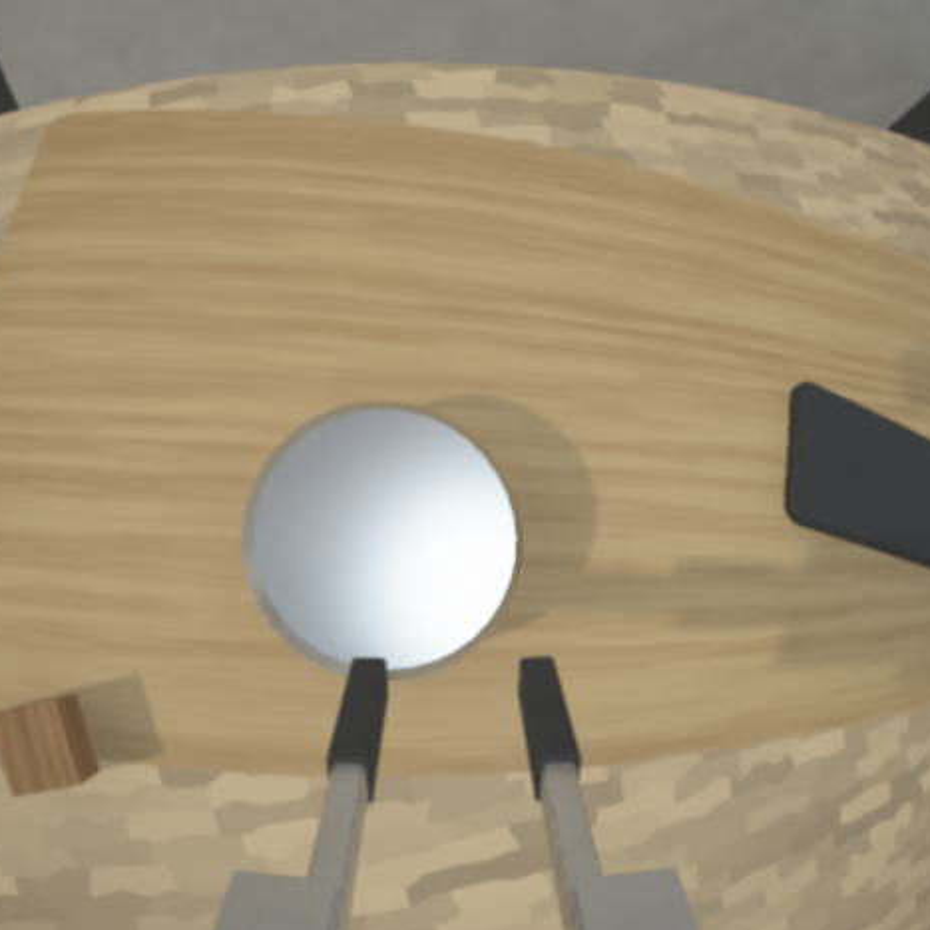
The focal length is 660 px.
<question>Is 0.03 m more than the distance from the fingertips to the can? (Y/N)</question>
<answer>N</answer>
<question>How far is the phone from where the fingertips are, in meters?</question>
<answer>0.233 m</answer>
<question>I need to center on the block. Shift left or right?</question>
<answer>left</answer>
